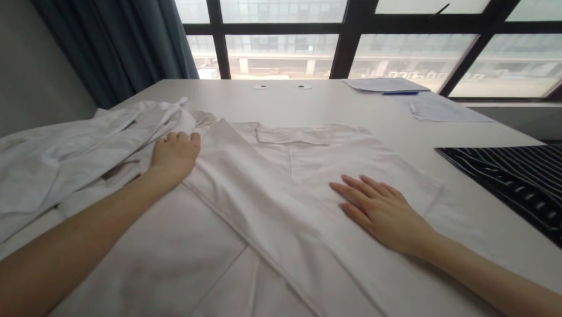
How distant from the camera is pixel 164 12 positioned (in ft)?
2.684

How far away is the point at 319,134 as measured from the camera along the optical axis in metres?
0.513

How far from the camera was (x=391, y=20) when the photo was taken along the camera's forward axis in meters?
1.074

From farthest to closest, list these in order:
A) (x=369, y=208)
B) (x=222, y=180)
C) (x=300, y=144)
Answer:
(x=300, y=144) > (x=222, y=180) > (x=369, y=208)

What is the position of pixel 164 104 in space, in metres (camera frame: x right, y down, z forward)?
(-0.335, -0.203, 0.530)

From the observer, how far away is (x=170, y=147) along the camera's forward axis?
34.0cm

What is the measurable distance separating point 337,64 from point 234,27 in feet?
2.326

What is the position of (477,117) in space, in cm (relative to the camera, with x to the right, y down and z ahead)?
(60.0, -17.2, 64.3)

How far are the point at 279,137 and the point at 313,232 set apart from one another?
290 millimetres

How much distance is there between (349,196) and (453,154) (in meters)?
0.300

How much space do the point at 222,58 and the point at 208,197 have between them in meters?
1.315

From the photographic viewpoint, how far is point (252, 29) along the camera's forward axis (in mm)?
1079

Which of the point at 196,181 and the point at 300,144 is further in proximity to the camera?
the point at 300,144

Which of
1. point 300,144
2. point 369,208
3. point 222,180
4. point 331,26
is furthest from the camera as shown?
point 331,26

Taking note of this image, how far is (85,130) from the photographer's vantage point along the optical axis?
0.394 meters

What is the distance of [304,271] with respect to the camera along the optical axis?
10.22 inches

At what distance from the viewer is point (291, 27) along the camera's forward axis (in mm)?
1106

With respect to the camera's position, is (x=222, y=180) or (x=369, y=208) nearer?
(x=369, y=208)

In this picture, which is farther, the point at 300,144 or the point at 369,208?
the point at 300,144

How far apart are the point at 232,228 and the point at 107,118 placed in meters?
0.461

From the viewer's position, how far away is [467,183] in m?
0.406

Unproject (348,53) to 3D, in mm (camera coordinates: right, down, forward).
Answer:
(424, -869, 1174)

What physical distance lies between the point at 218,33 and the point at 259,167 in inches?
48.00
